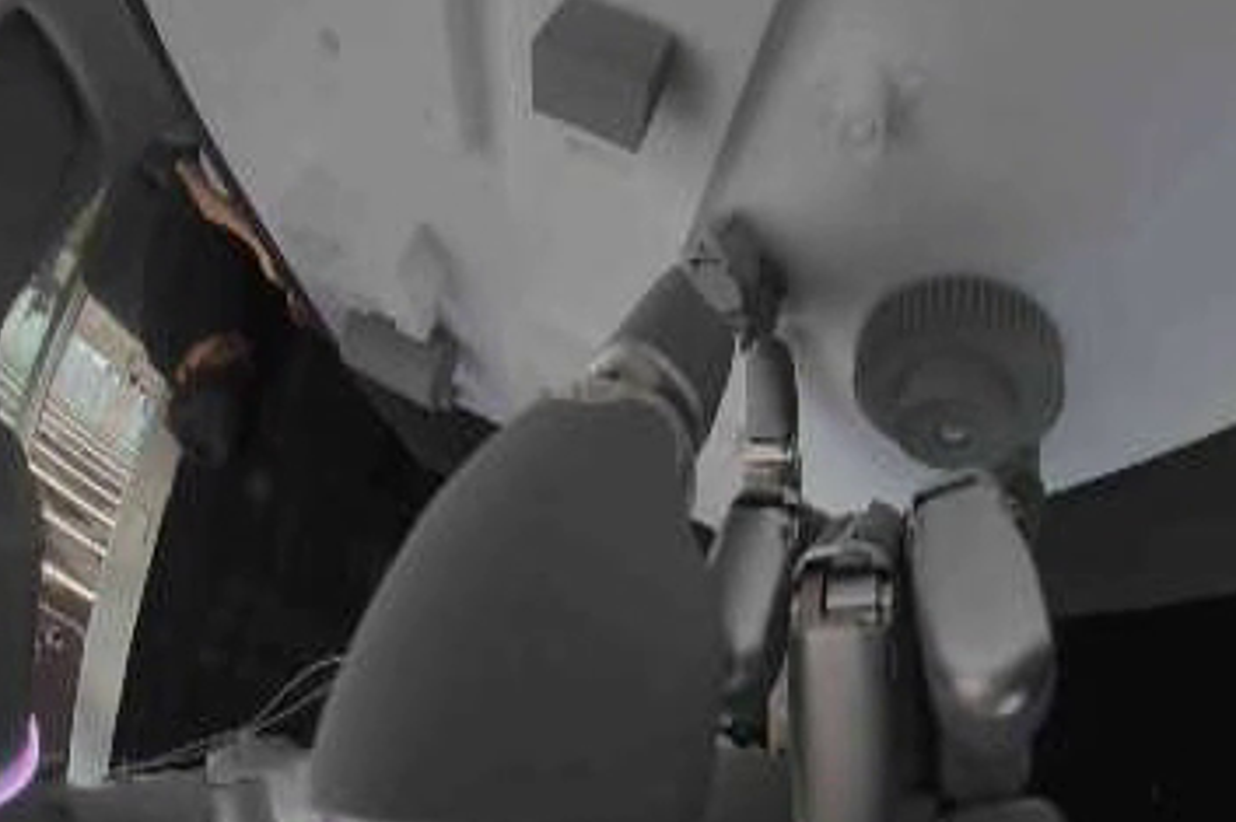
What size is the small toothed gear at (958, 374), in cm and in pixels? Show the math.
Real span ≈ 4.6 cm
Opposite edges: (947, 466), (972, 275)
Apparent span = √((972 − 947)² + (466 − 275)²) = 193 px
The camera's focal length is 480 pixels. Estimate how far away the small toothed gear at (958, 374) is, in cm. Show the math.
Depth = focal length × real span / apparent span = 480 × 4.6 / 193 = 11.4 cm
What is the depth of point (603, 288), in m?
0.149
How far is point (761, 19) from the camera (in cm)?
6.7
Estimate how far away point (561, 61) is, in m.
0.066
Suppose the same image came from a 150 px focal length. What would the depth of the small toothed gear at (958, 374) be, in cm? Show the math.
Depth = focal length × real span / apparent span = 150 × 4.6 / 193 = 3.6 cm
